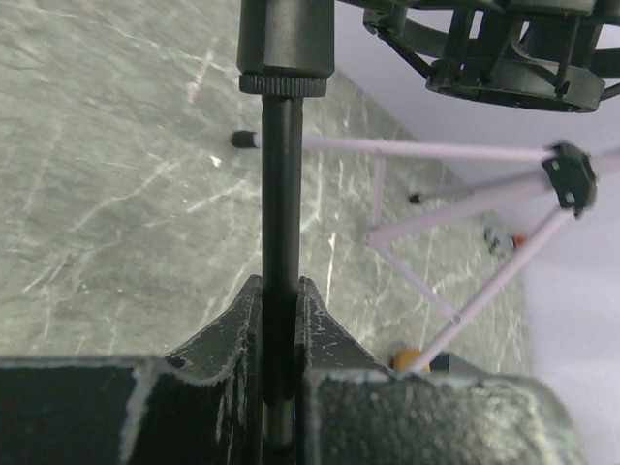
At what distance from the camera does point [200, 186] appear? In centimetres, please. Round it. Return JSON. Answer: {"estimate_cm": 41}
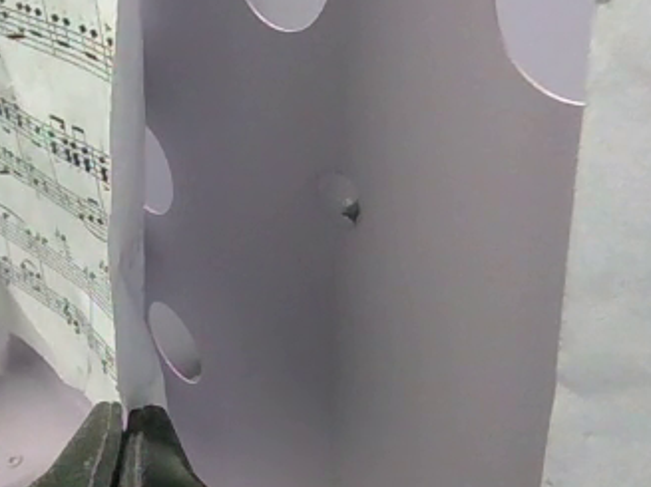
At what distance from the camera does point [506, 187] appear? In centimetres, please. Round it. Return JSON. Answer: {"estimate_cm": 11}
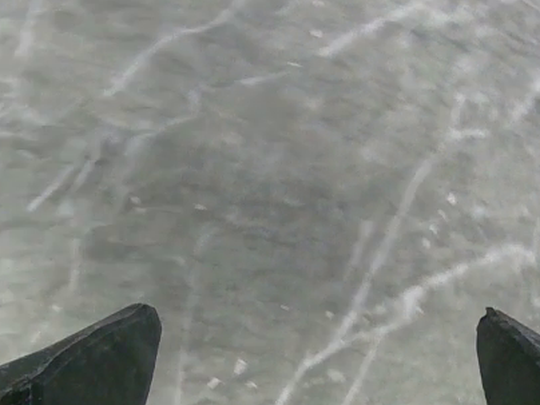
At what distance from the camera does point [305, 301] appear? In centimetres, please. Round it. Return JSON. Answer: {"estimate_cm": 27}
